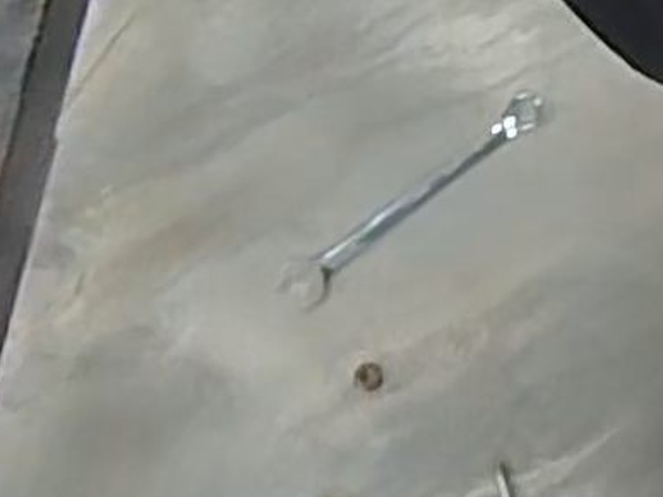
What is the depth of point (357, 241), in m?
0.64
